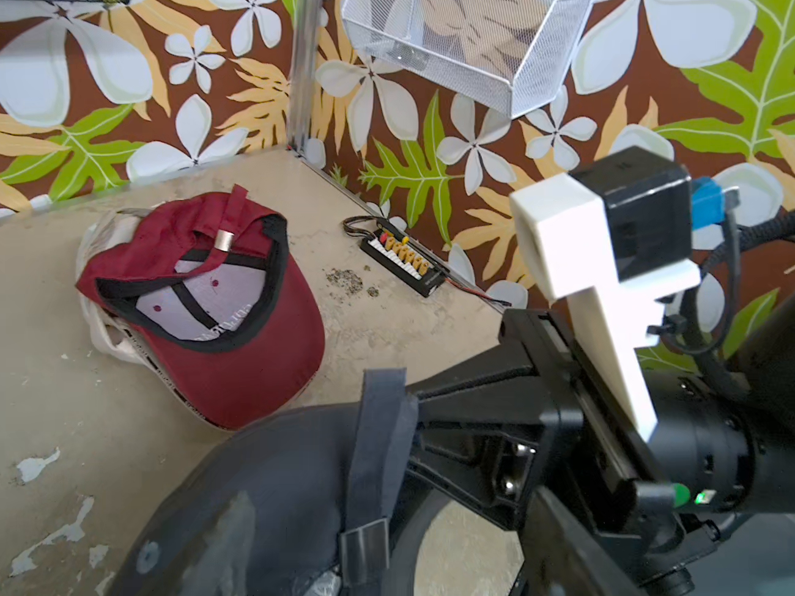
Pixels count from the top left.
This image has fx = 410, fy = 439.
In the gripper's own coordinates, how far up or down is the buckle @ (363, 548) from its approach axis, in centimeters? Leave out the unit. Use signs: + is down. 5.8
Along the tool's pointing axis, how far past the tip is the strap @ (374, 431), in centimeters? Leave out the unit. 5.1
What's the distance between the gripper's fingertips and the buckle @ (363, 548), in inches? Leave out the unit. 2.6
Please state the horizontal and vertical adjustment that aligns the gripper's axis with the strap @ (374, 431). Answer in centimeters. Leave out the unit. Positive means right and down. [-0.7, 2.7]
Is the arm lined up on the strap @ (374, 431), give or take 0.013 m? no
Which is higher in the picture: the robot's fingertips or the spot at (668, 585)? the robot's fingertips
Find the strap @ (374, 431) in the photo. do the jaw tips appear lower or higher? lower
